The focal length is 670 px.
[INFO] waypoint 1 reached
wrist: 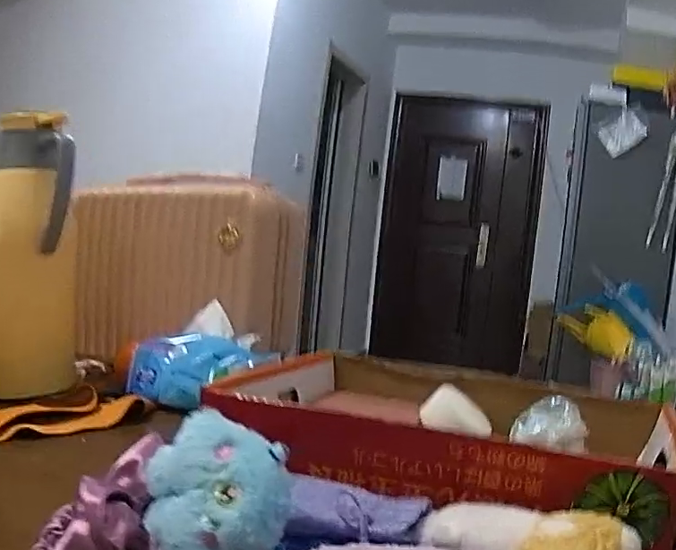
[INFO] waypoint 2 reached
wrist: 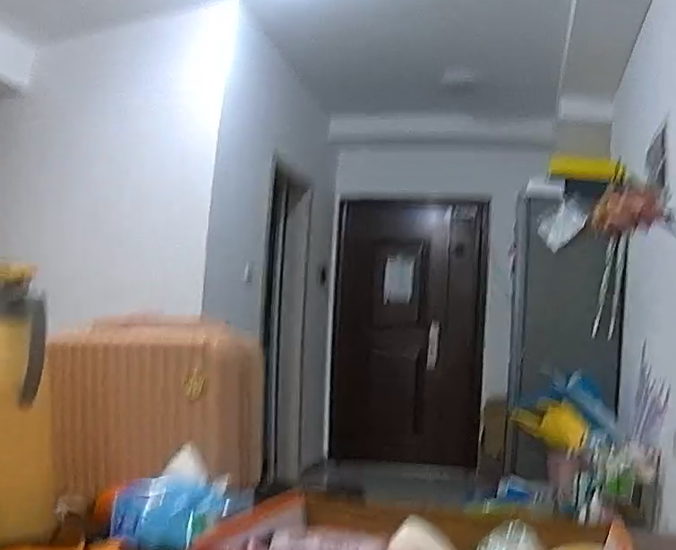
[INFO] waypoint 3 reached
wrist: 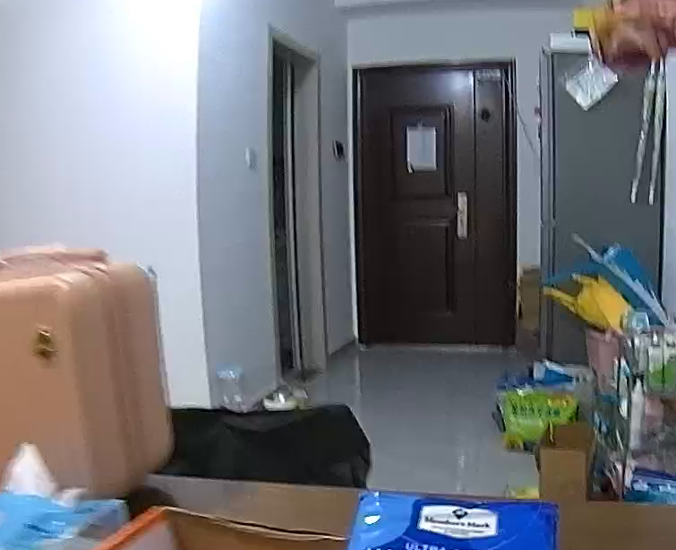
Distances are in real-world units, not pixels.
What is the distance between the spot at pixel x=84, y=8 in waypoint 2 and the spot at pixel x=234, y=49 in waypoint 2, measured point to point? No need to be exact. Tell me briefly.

Straight line: 90 centimetres.

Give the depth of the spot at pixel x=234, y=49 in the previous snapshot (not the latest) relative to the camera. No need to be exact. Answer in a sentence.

The camera is 333 centimetres from the spot at pixel x=234, y=49 in the previous snapshot (not the latest).

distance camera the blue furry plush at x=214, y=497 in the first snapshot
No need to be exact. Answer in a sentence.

I'd say 31 centimetres.

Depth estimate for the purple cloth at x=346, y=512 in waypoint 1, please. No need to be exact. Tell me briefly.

Roughly 33 centimetres.

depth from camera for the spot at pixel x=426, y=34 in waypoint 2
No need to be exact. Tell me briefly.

Roughly 362 centimetres from the viewpoint.

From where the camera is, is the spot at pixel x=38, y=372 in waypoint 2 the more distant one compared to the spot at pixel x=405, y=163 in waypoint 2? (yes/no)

no

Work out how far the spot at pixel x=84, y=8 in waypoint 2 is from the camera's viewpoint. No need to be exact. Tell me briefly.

327 centimetres, roughly.

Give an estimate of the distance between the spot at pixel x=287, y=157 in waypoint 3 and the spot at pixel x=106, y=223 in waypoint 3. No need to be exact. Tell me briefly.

About 135 centimetres, straight-line.

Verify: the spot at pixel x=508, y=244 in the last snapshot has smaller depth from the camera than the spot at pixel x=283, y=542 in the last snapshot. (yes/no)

no

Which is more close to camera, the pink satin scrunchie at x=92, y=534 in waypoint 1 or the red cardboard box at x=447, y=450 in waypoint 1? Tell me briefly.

the pink satin scrunchie

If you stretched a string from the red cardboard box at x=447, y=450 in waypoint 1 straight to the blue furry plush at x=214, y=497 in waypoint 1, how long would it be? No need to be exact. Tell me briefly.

Close to 14 centimetres.

